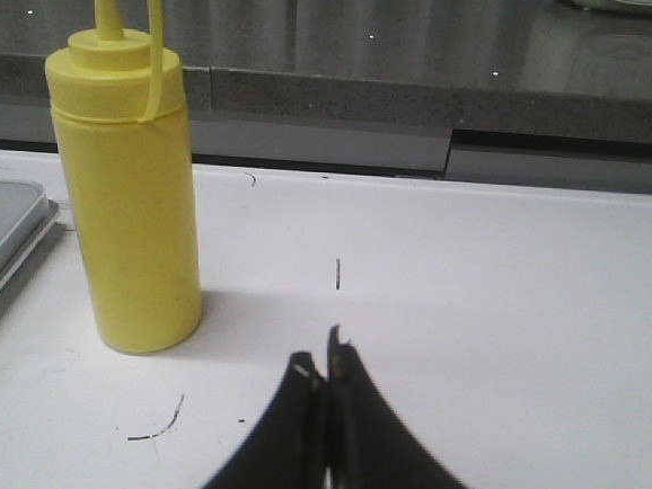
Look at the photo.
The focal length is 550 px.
farthest of point (631,414) and point (379,438)	Point (631,414).
point (81,459) z-depth	265 millimeters.
range point (464,417) to point (304,95)	314 millimeters.
range to point (176,343)	329 millimeters.
farther one between point (580,445) and point (304,95)	Point (304,95).
